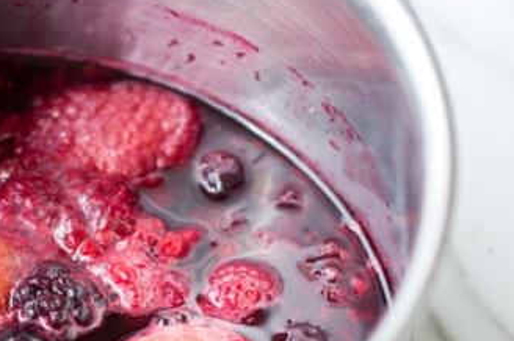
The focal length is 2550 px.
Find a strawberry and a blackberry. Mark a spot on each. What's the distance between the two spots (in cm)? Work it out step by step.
Strawberry: at (116, 129), depth ≈ 55.3 cm
Blackberry: at (58, 299), depth ≈ 52.6 cm
Gap in the image plane ≈ 4.1 cm
Depth gap = 55.3 - 52.6 = 2.7 cm
Distance = sqrt(gap in the image plane^2 + depth gap^2) = sqrt(4.1^2 + 2.7^2) = 4.9 cm
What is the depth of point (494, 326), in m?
0.565
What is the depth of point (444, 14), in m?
0.605
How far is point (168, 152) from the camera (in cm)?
55.3
